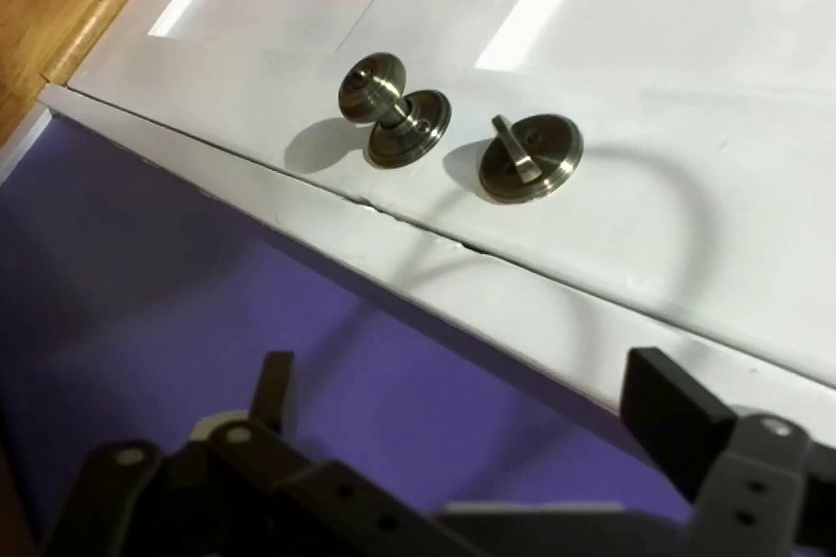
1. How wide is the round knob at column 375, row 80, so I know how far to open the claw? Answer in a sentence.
The estimated width of the round knob at column 375, row 80 is 43 mm.
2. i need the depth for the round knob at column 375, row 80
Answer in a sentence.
Judging by eye, the round knob at column 375, row 80 is 395 mm from the camera.
